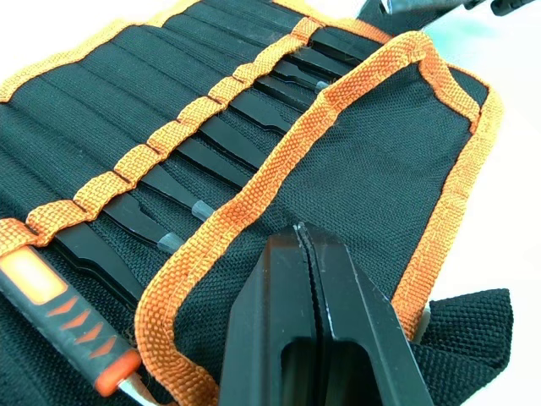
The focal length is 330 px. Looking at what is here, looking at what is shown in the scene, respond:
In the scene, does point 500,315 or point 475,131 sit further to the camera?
point 475,131

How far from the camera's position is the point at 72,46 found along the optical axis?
0.460ft

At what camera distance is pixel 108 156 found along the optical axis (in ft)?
0.346

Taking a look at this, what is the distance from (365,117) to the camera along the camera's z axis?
0.406 ft

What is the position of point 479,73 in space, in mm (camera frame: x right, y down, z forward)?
(95, -59, 150)

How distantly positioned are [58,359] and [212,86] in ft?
0.333

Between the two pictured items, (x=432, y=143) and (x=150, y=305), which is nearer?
(x=150, y=305)

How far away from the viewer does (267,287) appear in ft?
0.214

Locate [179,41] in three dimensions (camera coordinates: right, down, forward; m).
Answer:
(-0.041, -0.071, 0.148)

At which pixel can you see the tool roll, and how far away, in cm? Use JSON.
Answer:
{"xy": [211, 127], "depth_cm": 11.8}

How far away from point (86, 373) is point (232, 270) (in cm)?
3.9

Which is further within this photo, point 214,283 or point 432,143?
point 432,143

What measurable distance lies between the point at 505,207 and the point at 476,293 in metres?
0.047

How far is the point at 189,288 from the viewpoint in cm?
8.5

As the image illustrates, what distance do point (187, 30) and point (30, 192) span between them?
0.102m

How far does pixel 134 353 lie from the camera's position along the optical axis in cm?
7.2

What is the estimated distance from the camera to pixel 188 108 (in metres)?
0.121

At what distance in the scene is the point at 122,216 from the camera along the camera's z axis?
97mm
